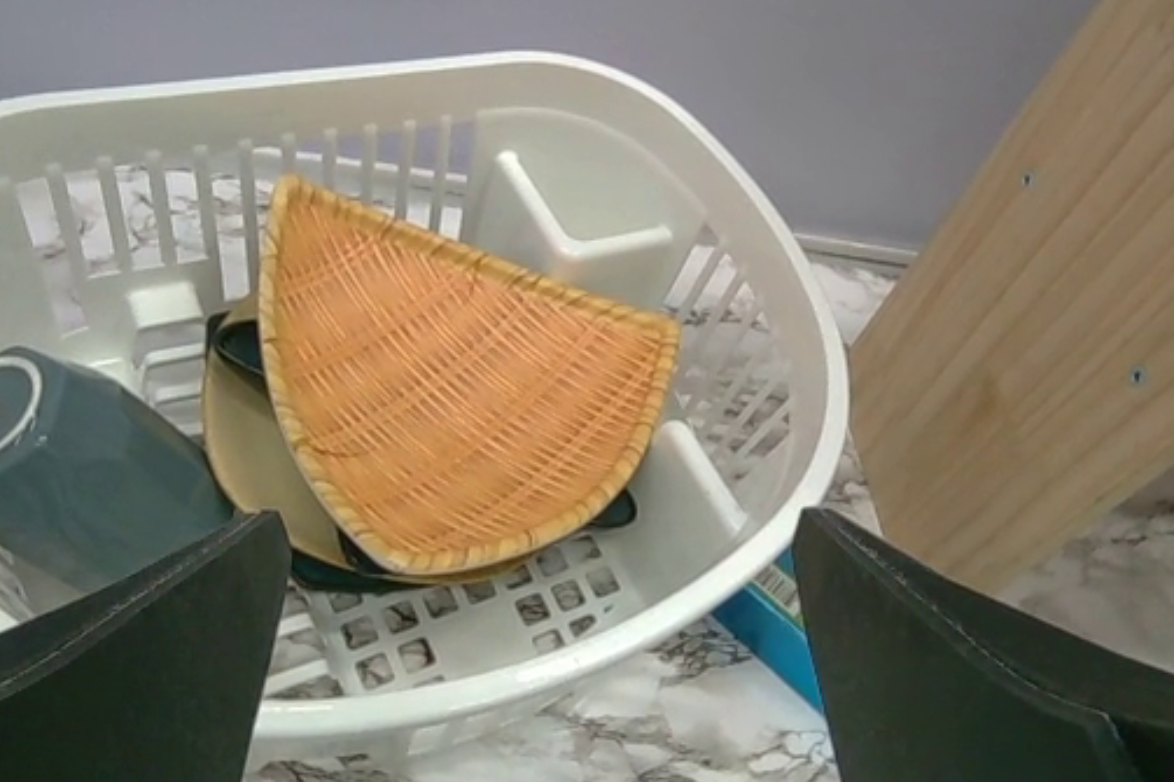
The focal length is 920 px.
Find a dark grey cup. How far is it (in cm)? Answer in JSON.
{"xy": [43, 465], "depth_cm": 33.3}
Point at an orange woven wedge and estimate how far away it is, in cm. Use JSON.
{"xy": [463, 395], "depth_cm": 47.8}
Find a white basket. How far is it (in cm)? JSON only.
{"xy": [804, 386], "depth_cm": 43.5}
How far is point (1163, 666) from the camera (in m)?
0.569
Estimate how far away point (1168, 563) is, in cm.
62.0
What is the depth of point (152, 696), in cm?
10.3
